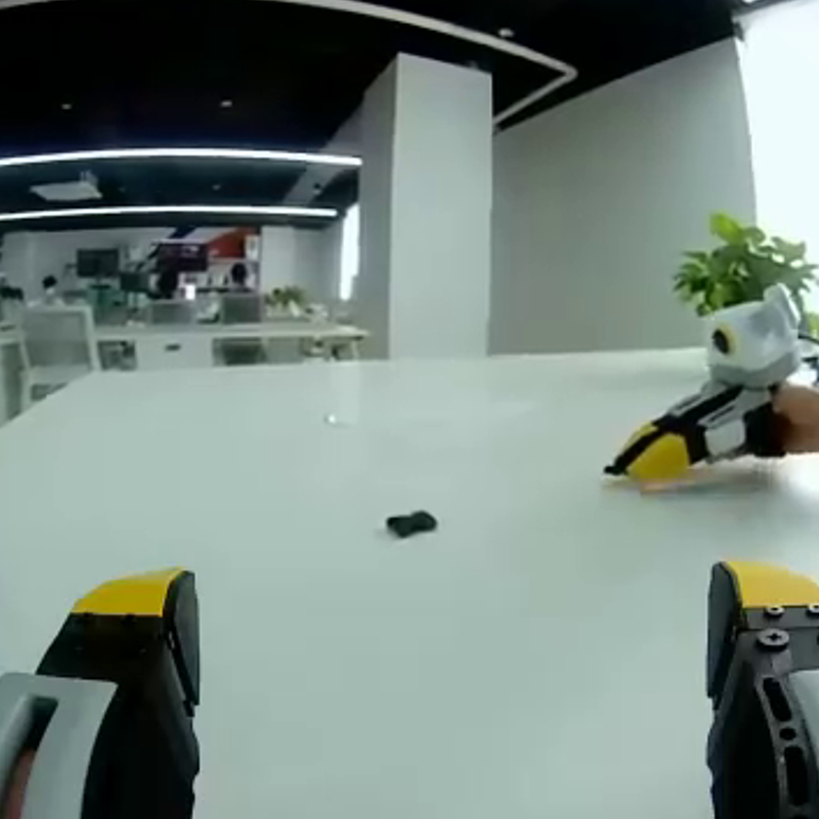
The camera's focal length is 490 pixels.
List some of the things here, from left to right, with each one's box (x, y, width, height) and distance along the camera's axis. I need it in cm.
white office chair: [21, 306, 81, 102], 187.6 cm
white cabinet: [135, 329, 78, 42], 217.5 cm
white office chair: [148, 299, 52, 28], 402.7 cm
green potted plant: [264, 285, 45, 33], 485.2 cm

